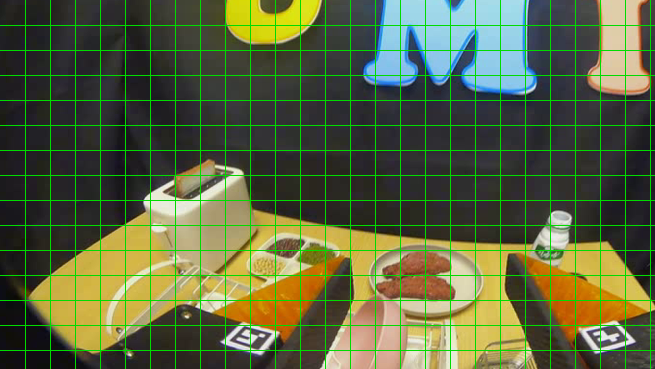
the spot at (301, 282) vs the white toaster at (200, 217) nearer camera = the spot at (301, 282)
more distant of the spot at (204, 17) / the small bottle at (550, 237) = the spot at (204, 17)
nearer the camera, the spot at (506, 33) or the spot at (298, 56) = the spot at (506, 33)
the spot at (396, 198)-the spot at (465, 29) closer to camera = the spot at (465, 29)
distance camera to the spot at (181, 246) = 51.4 cm
